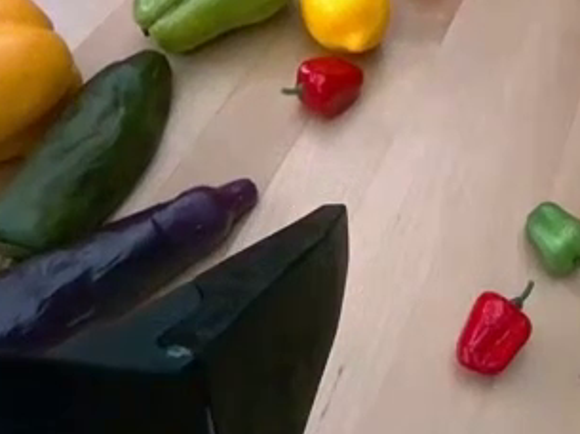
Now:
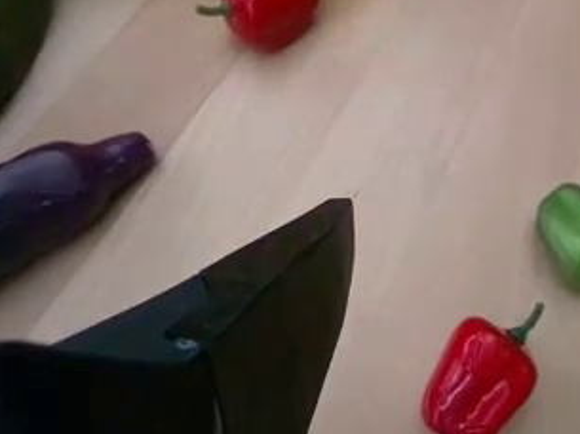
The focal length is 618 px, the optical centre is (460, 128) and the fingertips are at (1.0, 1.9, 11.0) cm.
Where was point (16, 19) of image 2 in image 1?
[156, 102]
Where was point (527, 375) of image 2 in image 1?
[525, 327]
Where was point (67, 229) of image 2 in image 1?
[209, 244]
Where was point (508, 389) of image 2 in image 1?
[512, 336]
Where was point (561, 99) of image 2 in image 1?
[539, 143]
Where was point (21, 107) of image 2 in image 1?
[161, 163]
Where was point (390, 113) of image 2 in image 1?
[418, 157]
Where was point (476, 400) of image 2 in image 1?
[491, 344]
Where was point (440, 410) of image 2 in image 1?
[468, 351]
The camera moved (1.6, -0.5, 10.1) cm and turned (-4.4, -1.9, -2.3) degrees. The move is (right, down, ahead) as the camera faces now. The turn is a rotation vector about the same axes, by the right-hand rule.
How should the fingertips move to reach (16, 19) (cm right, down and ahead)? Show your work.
Match in image 1: (156, 102)
Lens distortion: small
Corrected for the turn = (156, 102) rotated by (4.4, 1.9, 2.3) degrees = (181, 43)
Parallax in x = 181 - 16 = 165 px
Pixels from centre = 181 - 460 = -279 px
Depth = (focal length · move right - pixels from centre · move ahead) / parallax = (618 · 1.6 - (-279) · 10.1) / 165 = (988.8 - (-2817.9)) / 165 = 3806.7 / 165 = 23.1 cm
Right of the camera ≈ -16.8 cm
Down from the camera ≈ -4.1 cm
From the fingertips = (right, down, depth) - fingertips = (-16.8, -4.1, 23.1) - (1.0, 1.9, 11.0) = (-17.8, -6.0, 12.1) cm
If I closed now, would that point be between the fingertips? no
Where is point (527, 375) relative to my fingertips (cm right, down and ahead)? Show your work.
Match in image 1: (525, 327)
Lens distortion: small
Corrected for the turn = (525, 327) rotated by (4.4, 1.9, 2.3) degrees = (537, 279)
Parallax in y = 279 - 375 = -96 px
Pixels from centre = 279 - 128 = 151 px
Depth = (focal length · move down - pixels from centre · move ahead) / parallax = (618 · (-0.5) - 151 · 10.1) / (-96) = (-309 - 1525.1) / (-96) = -1834.1 / (-96) = 19.1 cm
Right of the camera = (x - centre x) · depth / focal length = (527 - 460) · 19.1 / 618 = 2.1 cm
Down from the camera = (y - centre y) · depth / focal length = (375 - 128) · 19.1 / 618 = 7.6 cm
From the fingertips = (right, down, depth) - fingertips = (2.1, 7.6, 19.1) - (1.0, 1.9, 11.0) = (1.1, 5.7, 8.1) cm
If I closed now, would that point be between the fingertips? no
